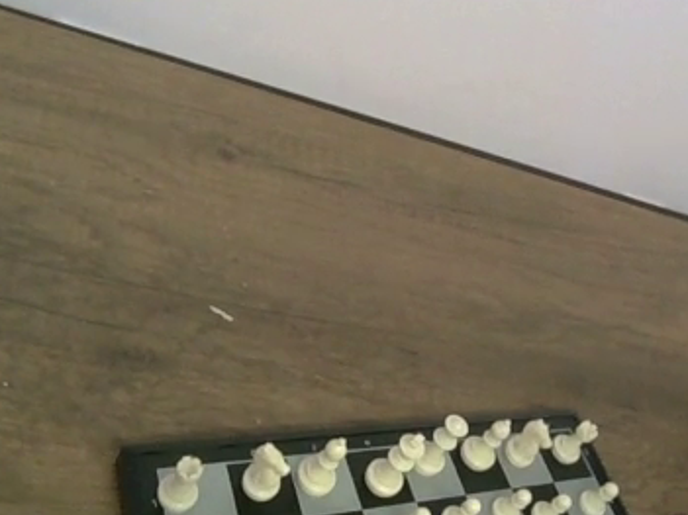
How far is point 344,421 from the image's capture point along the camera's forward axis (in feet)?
1.392

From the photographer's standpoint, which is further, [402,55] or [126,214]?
[402,55]

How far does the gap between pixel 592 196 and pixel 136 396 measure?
480 millimetres

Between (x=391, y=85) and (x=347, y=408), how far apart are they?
1.080 feet

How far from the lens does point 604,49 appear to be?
0.650 metres

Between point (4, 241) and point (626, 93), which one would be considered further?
point (626, 93)

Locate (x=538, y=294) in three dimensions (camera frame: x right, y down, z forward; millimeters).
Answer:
(145, 28, 573)

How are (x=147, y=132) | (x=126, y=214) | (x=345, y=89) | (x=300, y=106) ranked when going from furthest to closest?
(x=345, y=89)
(x=300, y=106)
(x=147, y=132)
(x=126, y=214)

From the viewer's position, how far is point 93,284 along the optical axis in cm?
42.3

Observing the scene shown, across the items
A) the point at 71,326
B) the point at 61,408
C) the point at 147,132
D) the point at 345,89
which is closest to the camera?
the point at 61,408

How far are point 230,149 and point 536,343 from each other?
0.835 ft

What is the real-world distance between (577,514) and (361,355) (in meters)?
0.152

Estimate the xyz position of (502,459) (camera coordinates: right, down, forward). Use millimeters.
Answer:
(90, 114, 427)

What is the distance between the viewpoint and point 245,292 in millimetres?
463

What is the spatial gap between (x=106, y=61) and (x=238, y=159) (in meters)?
0.123

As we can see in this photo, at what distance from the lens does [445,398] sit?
466mm

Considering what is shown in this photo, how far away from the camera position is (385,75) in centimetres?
65.5

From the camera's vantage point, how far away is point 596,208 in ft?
2.272

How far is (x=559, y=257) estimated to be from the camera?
0.618 m

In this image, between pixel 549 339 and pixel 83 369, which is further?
pixel 549 339

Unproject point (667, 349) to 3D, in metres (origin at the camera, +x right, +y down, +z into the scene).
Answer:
(0.252, 0.072, 0.589)

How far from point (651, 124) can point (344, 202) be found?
33.3 cm

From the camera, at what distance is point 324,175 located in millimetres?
572
